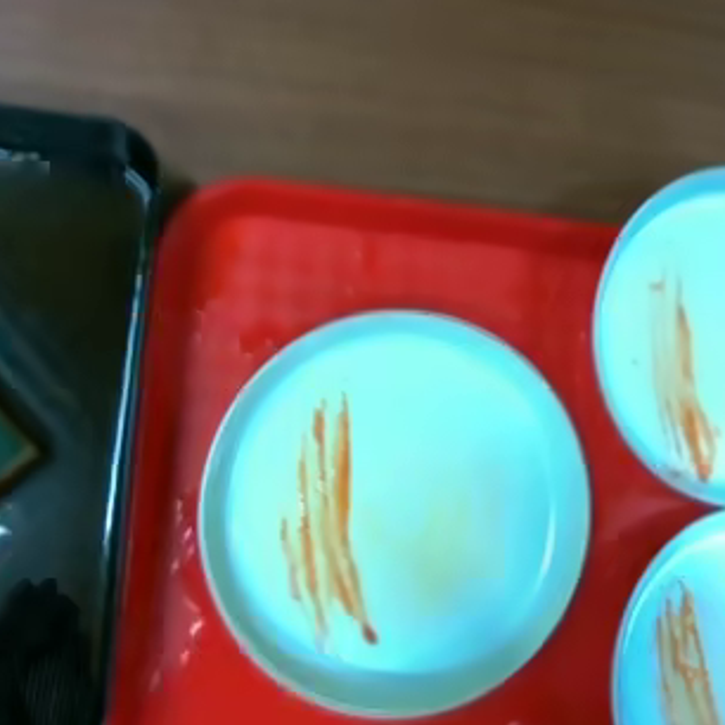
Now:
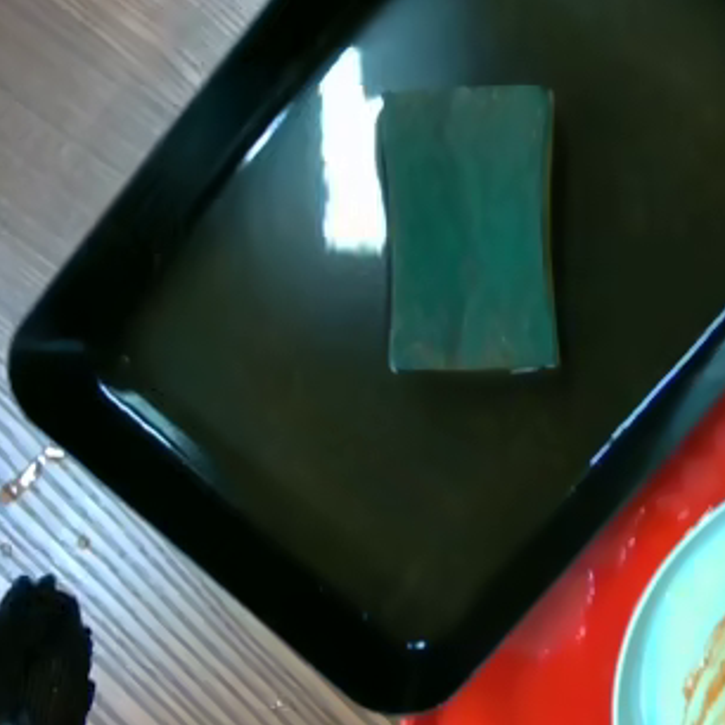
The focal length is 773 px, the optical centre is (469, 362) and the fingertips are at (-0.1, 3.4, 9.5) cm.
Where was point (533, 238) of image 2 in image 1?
out of view
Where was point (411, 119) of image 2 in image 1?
out of view
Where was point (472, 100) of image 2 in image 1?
out of view
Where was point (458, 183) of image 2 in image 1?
out of view
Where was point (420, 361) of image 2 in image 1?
out of view
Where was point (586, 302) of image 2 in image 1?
[28, 391]
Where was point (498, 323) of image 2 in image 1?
out of view
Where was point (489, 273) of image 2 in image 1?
out of view
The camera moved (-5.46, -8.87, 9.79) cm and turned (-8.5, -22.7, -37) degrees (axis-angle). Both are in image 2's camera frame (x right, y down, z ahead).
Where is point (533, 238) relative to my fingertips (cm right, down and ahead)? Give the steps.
Match in image 1: out of view, so can't triangulate
Depth by eye ≈ 25.1 cm
Right of the camera = (x - centre x) · depth / focal length = (533 - 469) · 25.1 / 773 = 2.1 cm
Down from the camera = (y - centre y) · depth / focal length = (238 - 362) · 25.1 / 773 = -4.0 cm
Offset = (right, down, depth) - fingertips = (2.1, -4.0, 25.1) - (-0.1, 3.4, 9.5) = (2.2, -7.4, 15.6) cm
Would closing now pinch that exact spot? no
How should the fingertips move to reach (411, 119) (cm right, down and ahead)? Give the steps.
Match in image 1: out of view, so can't triangulate
Depth by eye ≈ 25.2 cm
Right of the camera = (x - centre x) · depth / focal length = (411 - 469) · 25.2 / 773 = -1.9 cm
Down from the camera = (y - centre y) · depth / focal length = (119 - 362) · 25.2 / 773 = -7.9 cm
Offset = (right, down, depth) - fingertips = (-1.9, -7.9, 25.2) - (-0.1, 3.4, 9.5) = (-1.8, -11.3, 15.7) cm
Would closing now pinch that exact spot? no
